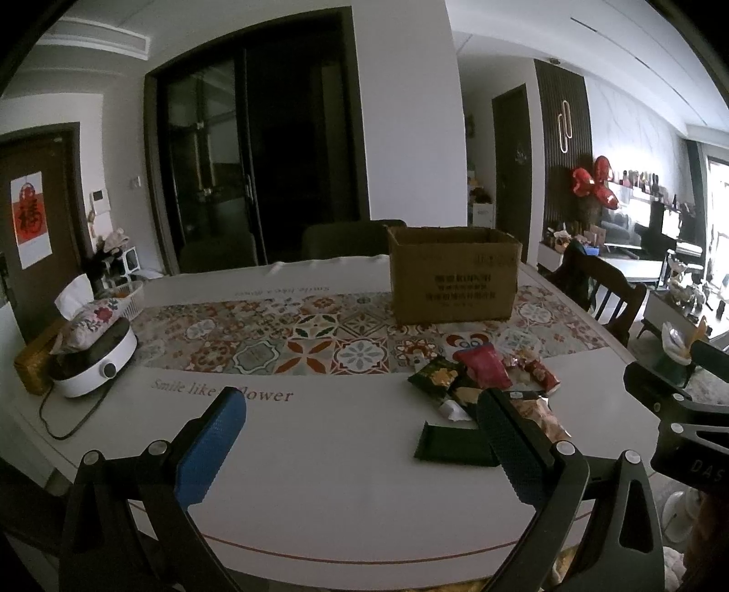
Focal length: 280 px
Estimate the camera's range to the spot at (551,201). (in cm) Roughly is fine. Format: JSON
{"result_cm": 210}
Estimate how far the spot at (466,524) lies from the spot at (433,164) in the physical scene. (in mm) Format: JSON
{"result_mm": 1640}
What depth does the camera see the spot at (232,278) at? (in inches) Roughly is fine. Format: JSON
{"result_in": 33}
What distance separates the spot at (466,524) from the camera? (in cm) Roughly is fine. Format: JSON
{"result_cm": 19}
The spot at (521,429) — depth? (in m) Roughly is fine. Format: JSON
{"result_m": 0.07}
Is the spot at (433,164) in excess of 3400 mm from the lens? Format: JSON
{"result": false}
